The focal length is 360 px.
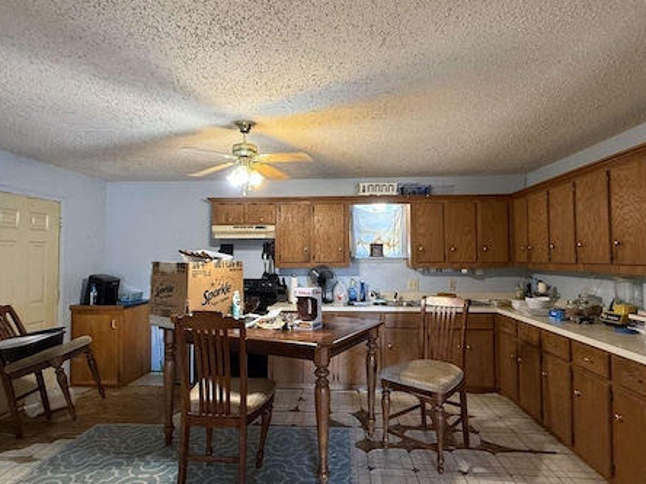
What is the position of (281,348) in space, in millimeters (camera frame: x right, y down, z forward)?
(-252, 633, 2160)

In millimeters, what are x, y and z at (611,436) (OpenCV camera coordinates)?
(1763, 1190, 2243)

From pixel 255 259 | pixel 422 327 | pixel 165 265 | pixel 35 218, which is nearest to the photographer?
pixel 165 265

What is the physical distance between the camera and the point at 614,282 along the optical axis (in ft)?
10.0

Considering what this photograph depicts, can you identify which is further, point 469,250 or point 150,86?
point 469,250

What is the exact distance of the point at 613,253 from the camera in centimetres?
262

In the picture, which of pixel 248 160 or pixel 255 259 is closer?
pixel 248 160

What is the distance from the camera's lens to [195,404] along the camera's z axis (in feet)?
6.87

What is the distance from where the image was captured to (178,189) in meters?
4.65

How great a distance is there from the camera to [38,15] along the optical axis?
141 cm

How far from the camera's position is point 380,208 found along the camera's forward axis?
4.37m

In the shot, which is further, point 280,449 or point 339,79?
point 280,449

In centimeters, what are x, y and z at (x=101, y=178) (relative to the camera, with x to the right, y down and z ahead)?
(-279, -81, 447)

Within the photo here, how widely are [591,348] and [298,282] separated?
9.62 ft

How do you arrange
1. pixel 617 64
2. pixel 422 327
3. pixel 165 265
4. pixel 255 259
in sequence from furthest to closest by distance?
1. pixel 255 259
2. pixel 422 327
3. pixel 165 265
4. pixel 617 64

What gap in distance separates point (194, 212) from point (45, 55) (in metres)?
3.01

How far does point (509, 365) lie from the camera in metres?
3.57

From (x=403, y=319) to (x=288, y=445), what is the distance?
178 centimetres

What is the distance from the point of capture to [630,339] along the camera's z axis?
2.36 metres

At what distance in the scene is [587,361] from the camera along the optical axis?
2.45 meters

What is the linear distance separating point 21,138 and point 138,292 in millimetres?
2268

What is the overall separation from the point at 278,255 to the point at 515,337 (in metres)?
2.61

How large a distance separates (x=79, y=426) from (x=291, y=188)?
3.21 metres
